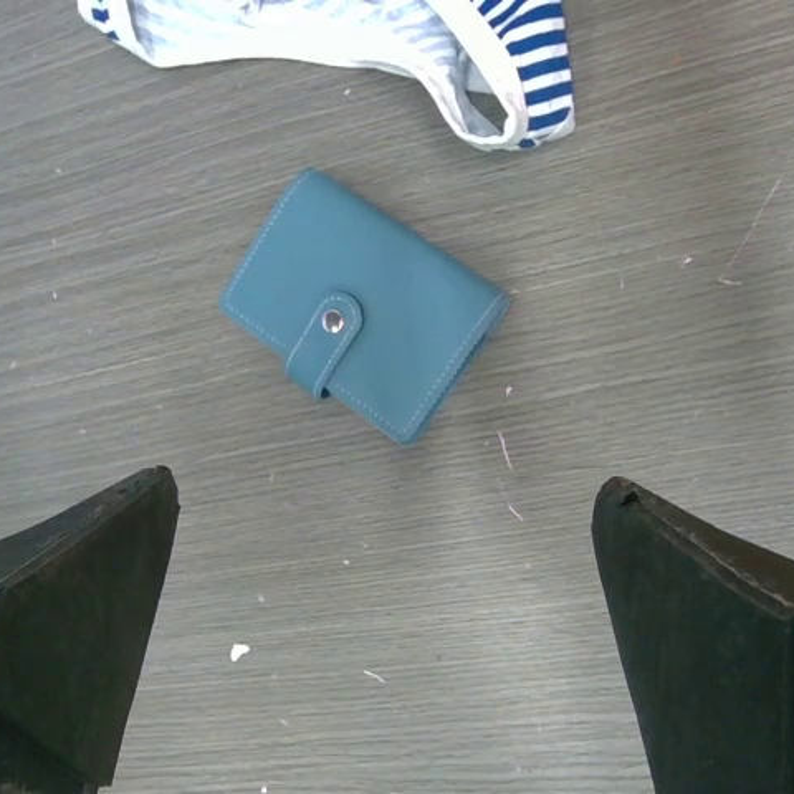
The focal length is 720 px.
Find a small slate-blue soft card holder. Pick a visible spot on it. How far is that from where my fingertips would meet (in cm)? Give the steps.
Where the fingertips would meet: at (380, 493), depth ≈ 14.9 cm
Small slate-blue soft card holder: at (364, 306), depth ≈ 29.1 cm
Forward = object depth - fingertip depth = 29.1 - 14.9 = 14.2 cm
Right of the fingertips ≈ -0.9 cm
Down from the fingertips ≈ -5.8 cm
Distance = √(forward² + right² + down²) = √(14.2² + (-0.9)² + (-5.8)²) = 15.4 cm
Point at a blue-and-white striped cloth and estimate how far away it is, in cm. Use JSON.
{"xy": [364, 33], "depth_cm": 31.1}
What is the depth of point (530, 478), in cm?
29.6
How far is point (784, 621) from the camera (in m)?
0.078
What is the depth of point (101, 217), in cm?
35.0
